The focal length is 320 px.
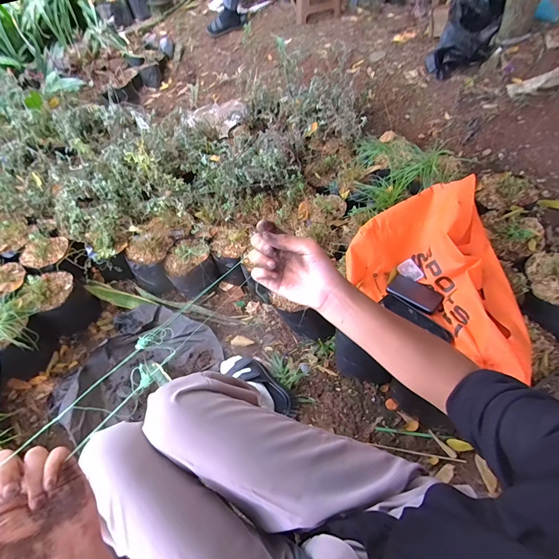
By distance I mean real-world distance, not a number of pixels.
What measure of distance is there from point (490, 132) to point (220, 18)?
64.11 inches

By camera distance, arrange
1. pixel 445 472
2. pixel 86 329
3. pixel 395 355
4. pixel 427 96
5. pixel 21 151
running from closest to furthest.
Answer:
pixel 395 355
pixel 445 472
pixel 86 329
pixel 21 151
pixel 427 96

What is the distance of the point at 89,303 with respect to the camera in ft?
3.243

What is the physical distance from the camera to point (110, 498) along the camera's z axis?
14.92 inches

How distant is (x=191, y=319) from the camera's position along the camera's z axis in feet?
3.241

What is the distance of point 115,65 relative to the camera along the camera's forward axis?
1683mm

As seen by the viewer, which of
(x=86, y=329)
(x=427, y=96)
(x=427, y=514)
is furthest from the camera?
(x=427, y=96)

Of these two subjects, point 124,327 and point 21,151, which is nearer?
point 124,327

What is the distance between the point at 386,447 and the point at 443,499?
455 mm

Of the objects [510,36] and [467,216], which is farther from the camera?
[510,36]

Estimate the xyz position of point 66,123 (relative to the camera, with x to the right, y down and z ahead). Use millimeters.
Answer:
(-834, -613, 1183)

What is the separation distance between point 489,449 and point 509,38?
151.2 centimetres

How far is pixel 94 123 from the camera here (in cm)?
128.2

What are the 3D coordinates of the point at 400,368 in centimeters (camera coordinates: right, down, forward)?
(14.3, 10.5, 38.8)

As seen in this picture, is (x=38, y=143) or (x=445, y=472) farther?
(x=38, y=143)

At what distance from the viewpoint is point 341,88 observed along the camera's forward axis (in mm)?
1123

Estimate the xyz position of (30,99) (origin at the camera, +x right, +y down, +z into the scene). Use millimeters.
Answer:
(-964, -697, 1161)

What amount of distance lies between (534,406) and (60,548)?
0.408 m

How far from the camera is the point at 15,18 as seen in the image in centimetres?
156.0

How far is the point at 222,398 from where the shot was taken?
17.83 inches

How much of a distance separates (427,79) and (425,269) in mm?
1008

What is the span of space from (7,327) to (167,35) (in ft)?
6.349

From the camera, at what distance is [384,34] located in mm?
1625
